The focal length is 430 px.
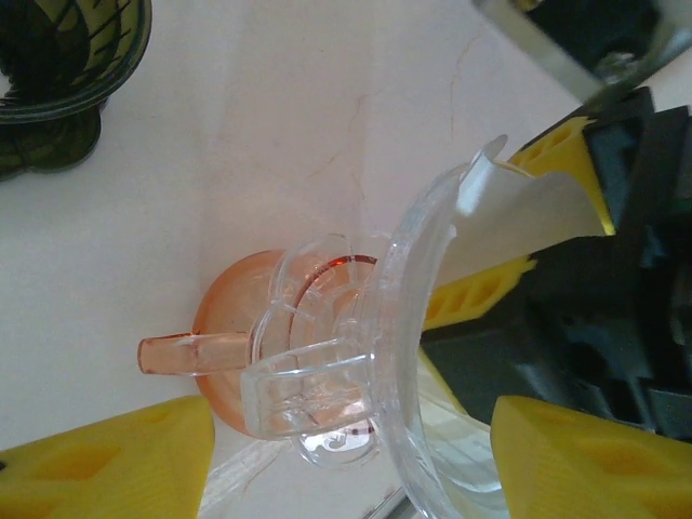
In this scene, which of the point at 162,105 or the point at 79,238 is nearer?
the point at 79,238

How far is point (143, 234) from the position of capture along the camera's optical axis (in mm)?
218

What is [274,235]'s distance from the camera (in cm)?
26.2

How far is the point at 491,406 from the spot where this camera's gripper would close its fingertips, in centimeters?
4.7

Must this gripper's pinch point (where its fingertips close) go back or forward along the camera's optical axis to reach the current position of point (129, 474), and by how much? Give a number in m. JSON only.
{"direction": "back", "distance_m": 0.032}

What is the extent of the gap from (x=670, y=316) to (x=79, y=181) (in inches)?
9.21

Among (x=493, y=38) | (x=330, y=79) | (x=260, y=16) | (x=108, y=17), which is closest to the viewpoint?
(x=108, y=17)

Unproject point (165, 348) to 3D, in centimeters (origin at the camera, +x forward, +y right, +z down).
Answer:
(16.3, -6.9, 3.4)

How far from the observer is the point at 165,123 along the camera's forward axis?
23.3cm

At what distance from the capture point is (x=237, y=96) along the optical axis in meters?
0.26

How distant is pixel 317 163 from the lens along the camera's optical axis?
28.8 centimetres

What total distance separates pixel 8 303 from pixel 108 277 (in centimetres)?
4.0

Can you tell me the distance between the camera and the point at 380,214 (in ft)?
1.03

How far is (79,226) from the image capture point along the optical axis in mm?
201

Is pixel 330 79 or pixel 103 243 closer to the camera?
pixel 103 243

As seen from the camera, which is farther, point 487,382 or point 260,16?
point 260,16

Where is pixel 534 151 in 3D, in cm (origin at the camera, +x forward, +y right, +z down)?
(16.5, 7.3, -4.2)

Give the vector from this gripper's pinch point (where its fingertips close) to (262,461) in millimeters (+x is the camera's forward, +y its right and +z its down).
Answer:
(141, -48, 77)

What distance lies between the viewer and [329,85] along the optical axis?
30.5 centimetres

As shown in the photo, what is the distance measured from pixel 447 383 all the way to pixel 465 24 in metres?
0.41

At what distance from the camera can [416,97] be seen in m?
0.36

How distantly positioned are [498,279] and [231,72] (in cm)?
22.2

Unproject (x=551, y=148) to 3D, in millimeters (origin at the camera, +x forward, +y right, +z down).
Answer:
(150, 73, -39)

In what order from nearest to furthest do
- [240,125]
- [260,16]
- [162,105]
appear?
[162,105]
[240,125]
[260,16]

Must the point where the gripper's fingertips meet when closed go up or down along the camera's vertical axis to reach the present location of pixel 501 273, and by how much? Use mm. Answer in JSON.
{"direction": "up", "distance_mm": 31}

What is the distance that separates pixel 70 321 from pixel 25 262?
3.2 centimetres

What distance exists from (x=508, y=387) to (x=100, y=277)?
188mm
